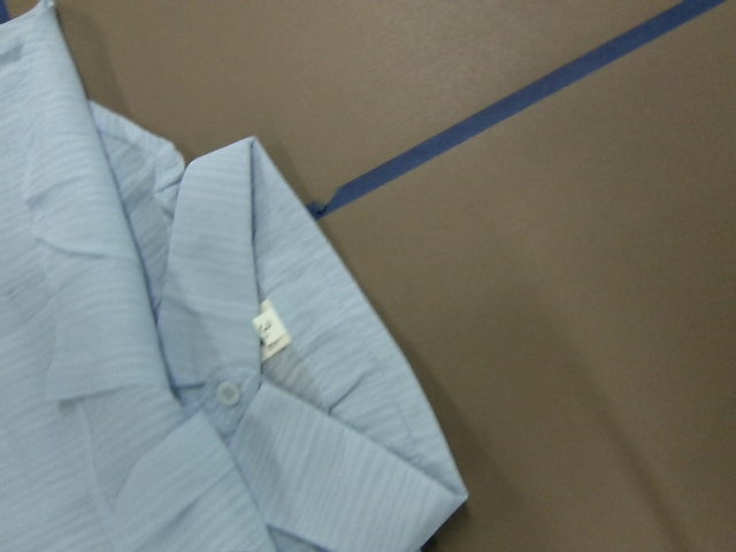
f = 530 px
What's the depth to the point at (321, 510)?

0.242 meters

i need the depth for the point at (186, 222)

0.273 meters

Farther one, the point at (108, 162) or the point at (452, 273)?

The point at (108, 162)

